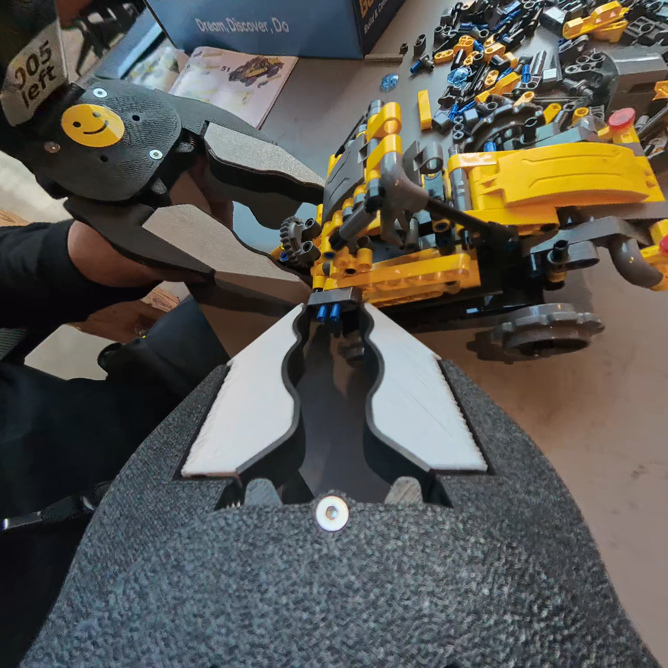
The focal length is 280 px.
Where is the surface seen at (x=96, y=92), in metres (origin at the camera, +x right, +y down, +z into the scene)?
(-0.122, -0.124, 0.144)

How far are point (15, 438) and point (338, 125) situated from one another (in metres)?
0.348

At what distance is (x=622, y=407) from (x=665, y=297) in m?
0.063

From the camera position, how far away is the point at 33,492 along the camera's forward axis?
17.4 centimetres

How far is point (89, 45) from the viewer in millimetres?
1768

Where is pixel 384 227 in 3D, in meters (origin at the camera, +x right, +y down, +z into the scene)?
(0.020, -0.044, 0.114)

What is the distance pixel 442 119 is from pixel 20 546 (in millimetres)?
387

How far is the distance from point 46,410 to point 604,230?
356 millimetres

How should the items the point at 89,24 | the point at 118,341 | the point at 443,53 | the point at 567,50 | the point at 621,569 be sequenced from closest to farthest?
the point at 621,569 → the point at 567,50 → the point at 443,53 → the point at 118,341 → the point at 89,24

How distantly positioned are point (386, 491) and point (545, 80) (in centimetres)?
29.5

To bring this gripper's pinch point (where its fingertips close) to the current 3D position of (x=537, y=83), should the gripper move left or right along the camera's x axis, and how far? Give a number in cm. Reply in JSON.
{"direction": "right", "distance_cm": 14.4}

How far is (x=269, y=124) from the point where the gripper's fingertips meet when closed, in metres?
0.256

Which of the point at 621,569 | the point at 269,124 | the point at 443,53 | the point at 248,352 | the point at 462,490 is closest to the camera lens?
the point at 462,490

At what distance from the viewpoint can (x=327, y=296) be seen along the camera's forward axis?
138 millimetres

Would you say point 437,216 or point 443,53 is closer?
point 437,216

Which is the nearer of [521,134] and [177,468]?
[177,468]

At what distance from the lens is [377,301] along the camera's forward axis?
0.474ft

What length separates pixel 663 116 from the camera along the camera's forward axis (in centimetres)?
16.3

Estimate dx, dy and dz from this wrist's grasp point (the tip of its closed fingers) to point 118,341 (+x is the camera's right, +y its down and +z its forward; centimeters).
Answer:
(-76.3, 3.9, 83.9)

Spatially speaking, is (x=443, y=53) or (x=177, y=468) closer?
(x=177, y=468)

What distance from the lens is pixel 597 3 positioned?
20.3 cm

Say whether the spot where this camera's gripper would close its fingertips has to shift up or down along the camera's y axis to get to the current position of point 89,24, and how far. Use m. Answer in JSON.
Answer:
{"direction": "up", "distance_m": 1.744}

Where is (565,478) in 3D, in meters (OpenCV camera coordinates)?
(0.111, 0.069, 0.134)

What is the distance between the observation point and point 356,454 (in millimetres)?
166

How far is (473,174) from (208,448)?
14.0 cm

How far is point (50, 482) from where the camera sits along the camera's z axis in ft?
0.601

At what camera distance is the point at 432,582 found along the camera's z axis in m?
0.043
